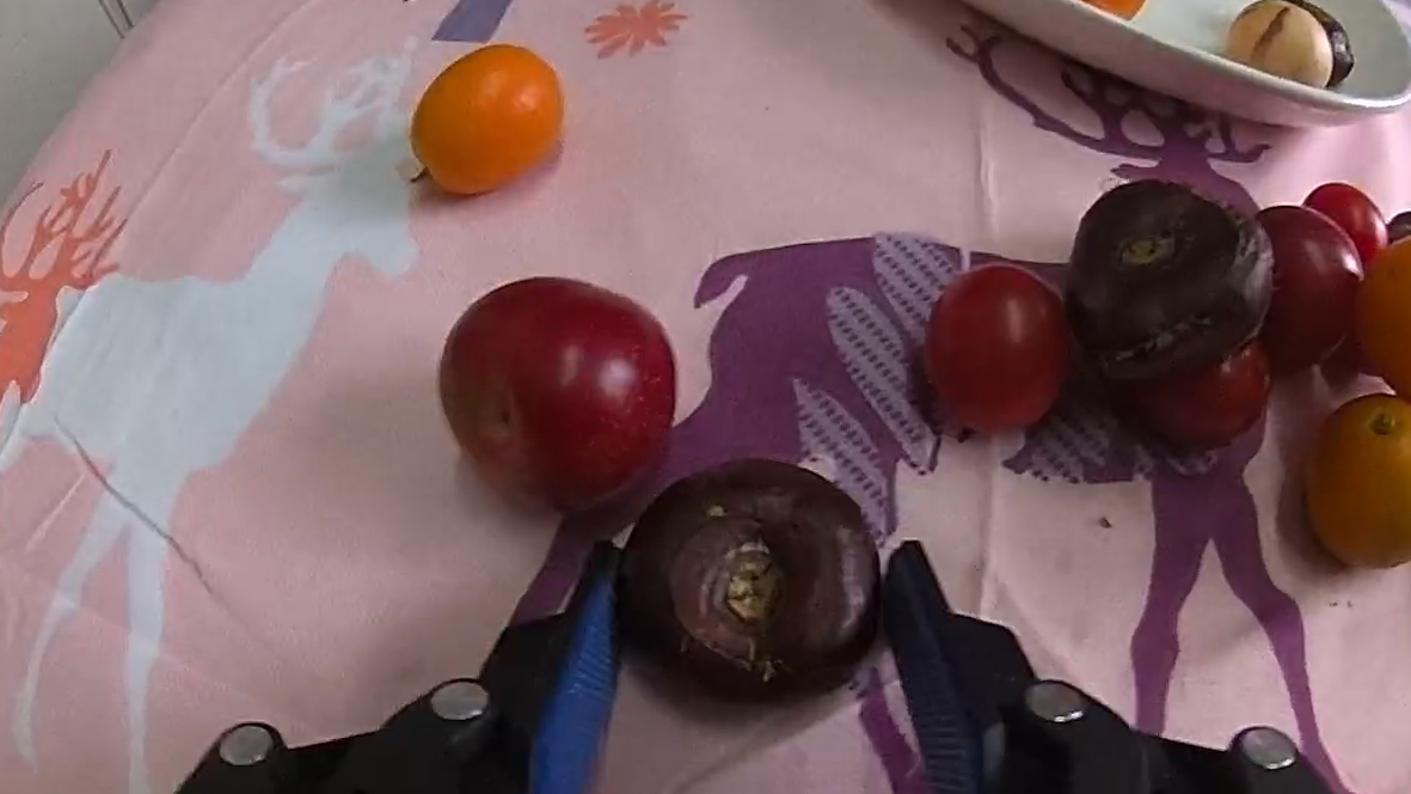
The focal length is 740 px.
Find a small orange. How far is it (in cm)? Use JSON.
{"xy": [485, 116], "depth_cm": 15.9}
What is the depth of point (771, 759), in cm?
11.1
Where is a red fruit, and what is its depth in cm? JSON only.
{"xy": [557, 390], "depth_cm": 11.0}
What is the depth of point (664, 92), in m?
0.20
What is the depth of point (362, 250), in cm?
16.5
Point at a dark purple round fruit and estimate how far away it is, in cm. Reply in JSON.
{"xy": [755, 612], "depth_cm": 10.6}
